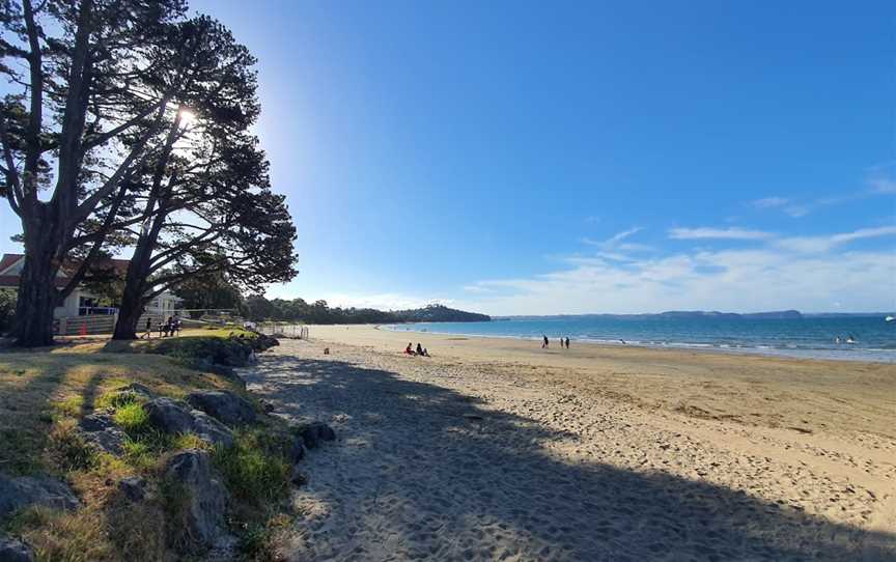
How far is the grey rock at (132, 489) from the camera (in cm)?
382.8
